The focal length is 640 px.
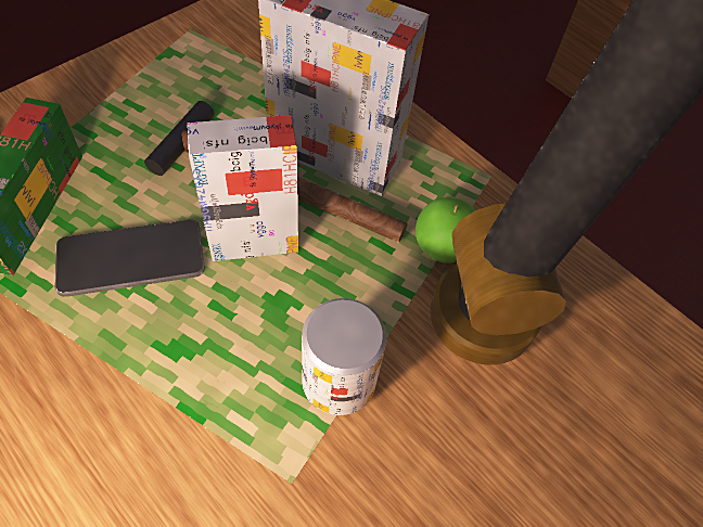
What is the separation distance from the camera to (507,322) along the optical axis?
23.91 inches

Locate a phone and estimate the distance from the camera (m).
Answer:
[128, 257], 0.704 m

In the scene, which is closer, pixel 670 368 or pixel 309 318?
pixel 309 318

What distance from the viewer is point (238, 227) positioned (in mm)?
671

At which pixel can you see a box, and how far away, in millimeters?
(14,188), 661 millimeters

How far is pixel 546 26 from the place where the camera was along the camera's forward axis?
2.448m

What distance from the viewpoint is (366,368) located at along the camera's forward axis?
545mm

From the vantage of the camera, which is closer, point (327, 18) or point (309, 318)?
point (309, 318)

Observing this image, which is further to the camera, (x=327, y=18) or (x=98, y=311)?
(x=98, y=311)

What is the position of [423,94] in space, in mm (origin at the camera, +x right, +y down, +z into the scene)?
(247, -578, 2208)

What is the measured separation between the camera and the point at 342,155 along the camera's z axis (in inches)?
29.63

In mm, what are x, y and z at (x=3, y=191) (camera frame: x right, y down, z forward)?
(-345, -71, 645)

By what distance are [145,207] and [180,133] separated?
0.101 m

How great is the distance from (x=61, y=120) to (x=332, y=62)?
0.315 meters

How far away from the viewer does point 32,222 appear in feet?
2.314

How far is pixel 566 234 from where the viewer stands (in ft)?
1.682

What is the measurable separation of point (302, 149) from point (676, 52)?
1.564ft

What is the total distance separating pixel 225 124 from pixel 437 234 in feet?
0.813

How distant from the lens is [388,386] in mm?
652

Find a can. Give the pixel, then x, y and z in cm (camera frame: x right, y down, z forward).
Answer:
(342, 355), at (-0.8, 7.8, 54.7)
